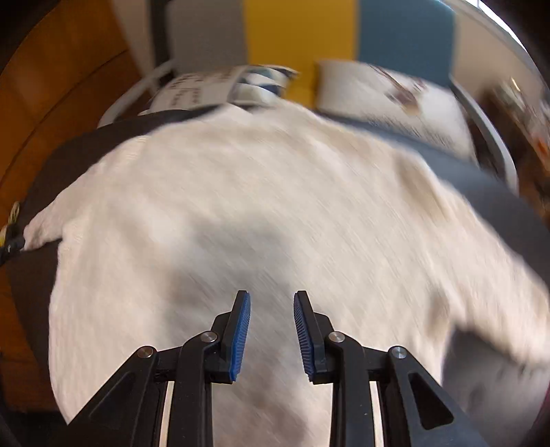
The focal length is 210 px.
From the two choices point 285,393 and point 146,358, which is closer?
point 146,358

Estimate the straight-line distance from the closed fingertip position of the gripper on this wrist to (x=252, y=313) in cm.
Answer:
4.4

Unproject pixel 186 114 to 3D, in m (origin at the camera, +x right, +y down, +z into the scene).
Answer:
(-0.169, -0.250, 0.345)

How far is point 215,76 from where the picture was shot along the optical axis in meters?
0.57

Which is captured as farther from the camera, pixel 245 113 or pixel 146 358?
pixel 245 113

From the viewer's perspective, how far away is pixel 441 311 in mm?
142

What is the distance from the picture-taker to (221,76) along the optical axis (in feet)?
1.83

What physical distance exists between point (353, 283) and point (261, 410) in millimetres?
129

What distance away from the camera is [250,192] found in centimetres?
21.3

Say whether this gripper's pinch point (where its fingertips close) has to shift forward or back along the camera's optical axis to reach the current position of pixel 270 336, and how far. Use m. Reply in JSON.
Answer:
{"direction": "forward", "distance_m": 0.024}

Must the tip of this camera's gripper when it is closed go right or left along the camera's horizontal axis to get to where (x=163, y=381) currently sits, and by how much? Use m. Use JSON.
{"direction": "left", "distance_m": 0.044}

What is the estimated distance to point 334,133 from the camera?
0.744 feet

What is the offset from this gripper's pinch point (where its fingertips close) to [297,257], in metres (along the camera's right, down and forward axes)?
(0.021, -0.022, 0.052)

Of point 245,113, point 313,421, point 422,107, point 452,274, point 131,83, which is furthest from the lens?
point 131,83

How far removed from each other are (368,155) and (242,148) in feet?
0.49

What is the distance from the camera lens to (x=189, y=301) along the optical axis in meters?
0.17

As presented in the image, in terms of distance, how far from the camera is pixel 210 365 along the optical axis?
0.07 meters

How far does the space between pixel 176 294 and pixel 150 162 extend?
0.21 metres

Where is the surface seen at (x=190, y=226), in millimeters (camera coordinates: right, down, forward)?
(-81, -14, 205)

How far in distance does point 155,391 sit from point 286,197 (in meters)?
0.19

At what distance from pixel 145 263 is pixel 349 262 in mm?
196

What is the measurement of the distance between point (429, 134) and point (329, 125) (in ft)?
1.42

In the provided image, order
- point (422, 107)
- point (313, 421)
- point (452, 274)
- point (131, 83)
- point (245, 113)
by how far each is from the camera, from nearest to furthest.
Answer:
1. point (313, 421)
2. point (452, 274)
3. point (245, 113)
4. point (422, 107)
5. point (131, 83)

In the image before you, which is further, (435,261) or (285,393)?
(435,261)

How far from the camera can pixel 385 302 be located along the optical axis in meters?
0.16

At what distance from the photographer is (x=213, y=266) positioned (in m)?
0.18

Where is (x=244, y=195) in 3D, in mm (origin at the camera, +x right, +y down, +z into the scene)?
(-27, -45, 213)
